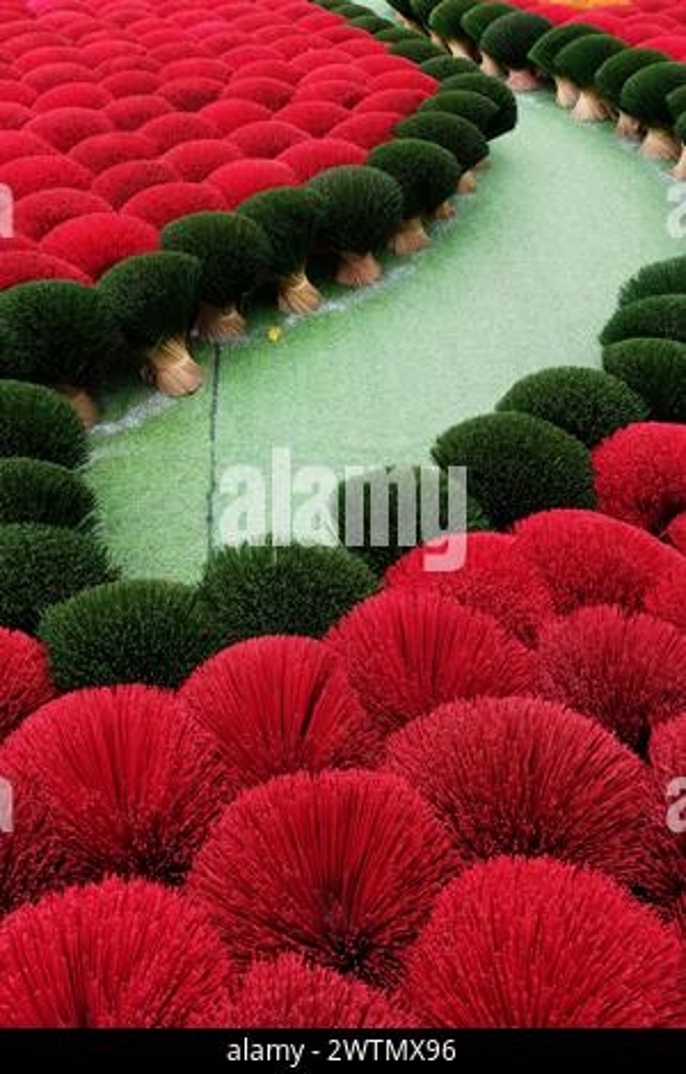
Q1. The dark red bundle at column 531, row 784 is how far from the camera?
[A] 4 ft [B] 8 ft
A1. B

